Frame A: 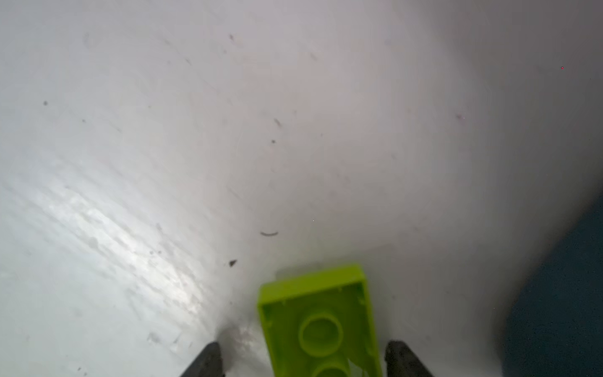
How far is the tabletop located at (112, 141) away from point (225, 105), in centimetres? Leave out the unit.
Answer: 3
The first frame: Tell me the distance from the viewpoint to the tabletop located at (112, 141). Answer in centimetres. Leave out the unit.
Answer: 8
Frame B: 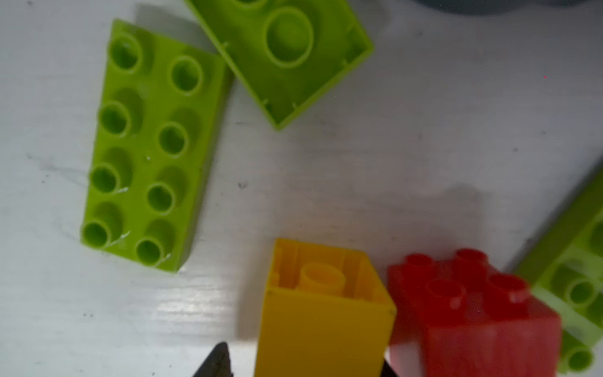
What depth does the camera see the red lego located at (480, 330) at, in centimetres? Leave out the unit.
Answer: 7
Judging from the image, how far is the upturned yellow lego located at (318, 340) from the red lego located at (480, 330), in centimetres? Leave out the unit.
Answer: 4
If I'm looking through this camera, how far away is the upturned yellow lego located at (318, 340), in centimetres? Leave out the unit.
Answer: 7
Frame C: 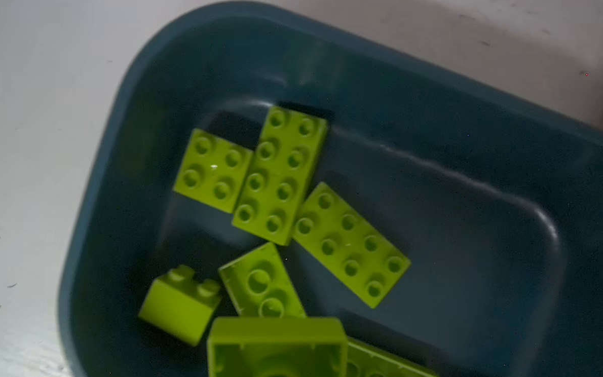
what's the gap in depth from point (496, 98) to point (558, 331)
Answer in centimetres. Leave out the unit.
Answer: 5
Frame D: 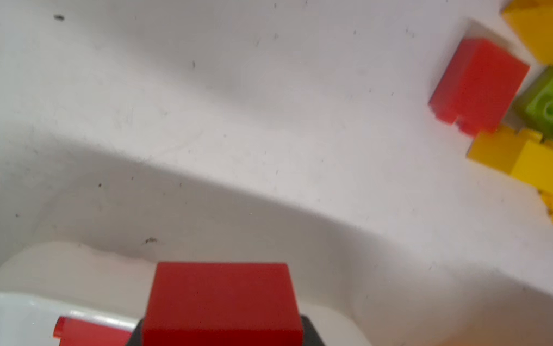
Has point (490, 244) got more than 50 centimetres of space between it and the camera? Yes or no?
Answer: no
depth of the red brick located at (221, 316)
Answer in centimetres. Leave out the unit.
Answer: 8
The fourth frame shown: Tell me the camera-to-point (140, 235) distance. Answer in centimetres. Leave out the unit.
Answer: 20
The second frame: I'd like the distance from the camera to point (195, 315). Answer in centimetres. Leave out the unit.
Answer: 10
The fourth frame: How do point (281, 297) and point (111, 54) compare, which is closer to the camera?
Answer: point (281, 297)
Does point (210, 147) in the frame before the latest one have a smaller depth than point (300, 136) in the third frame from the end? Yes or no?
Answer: no
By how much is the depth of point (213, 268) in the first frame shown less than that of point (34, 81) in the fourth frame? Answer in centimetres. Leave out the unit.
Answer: 8
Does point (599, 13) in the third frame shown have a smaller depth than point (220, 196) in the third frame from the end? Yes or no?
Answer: no
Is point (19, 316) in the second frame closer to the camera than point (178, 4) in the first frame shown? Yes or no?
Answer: no
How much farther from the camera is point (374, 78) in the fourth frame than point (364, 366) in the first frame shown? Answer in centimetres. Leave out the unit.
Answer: 12
